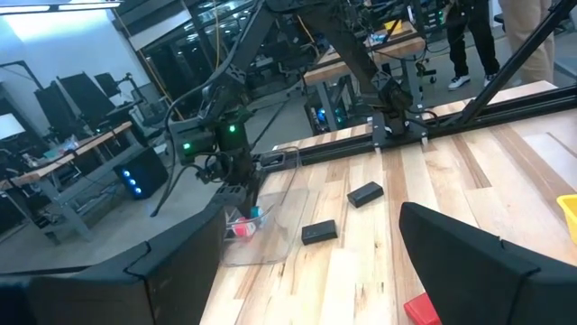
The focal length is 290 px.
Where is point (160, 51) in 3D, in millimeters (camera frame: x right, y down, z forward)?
(-2105, -1843, 4709)

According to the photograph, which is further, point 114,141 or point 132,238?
point 114,141

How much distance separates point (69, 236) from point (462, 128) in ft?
13.947

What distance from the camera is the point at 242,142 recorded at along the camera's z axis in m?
0.546

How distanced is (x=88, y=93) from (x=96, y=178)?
1060 millimetres

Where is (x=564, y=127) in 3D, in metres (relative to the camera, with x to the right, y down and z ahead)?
(0.521, -0.072, 0.548)

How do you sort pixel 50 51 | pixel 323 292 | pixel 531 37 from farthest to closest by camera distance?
pixel 50 51 > pixel 531 37 > pixel 323 292

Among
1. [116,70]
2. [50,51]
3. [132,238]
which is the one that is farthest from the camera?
[116,70]

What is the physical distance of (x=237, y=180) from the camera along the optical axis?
55.5 cm

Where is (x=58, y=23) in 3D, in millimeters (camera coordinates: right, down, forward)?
(-3262, -1998, 4052)

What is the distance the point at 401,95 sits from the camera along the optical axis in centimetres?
65.6

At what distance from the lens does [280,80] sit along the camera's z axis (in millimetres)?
5026

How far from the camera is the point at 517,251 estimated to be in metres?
0.068

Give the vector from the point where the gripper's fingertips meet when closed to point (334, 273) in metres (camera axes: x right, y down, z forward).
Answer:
(0.057, 0.146, 0.333)

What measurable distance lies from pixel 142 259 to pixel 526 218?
0.501m

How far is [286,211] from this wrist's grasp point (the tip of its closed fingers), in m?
0.540

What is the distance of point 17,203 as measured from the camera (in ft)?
11.092

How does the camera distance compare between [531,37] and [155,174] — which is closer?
[531,37]

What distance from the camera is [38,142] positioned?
11.596ft

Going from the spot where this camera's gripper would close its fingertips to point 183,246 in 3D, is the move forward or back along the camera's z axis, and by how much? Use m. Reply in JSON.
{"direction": "back", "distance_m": 0.038}

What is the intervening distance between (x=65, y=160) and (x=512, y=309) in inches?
152.62

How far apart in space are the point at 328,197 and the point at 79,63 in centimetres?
501.8

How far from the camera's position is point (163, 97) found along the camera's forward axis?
4.887m

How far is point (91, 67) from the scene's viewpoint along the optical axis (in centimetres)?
430.9

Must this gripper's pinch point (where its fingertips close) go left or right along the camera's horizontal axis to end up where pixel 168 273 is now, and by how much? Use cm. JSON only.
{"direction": "left", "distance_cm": 3.7}

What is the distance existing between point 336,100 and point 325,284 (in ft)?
7.210

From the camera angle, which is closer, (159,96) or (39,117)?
(39,117)
